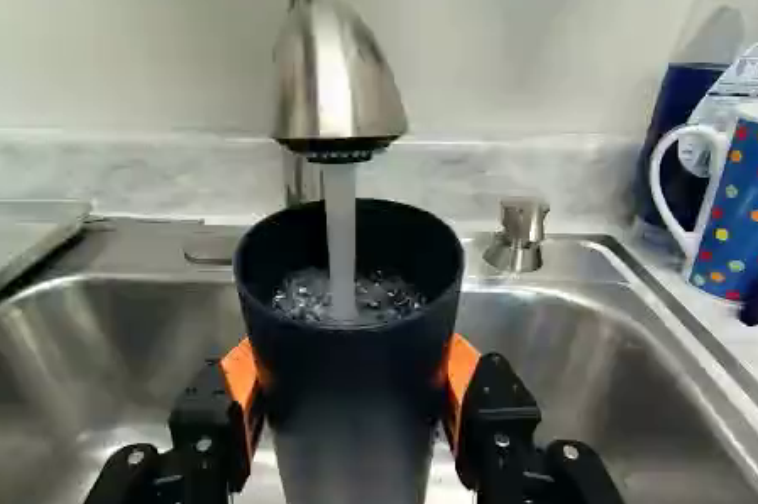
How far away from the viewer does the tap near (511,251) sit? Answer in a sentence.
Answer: That's 37.7 centimeters.
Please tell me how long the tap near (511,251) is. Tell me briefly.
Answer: Somewhere around 6.8 centimeters.
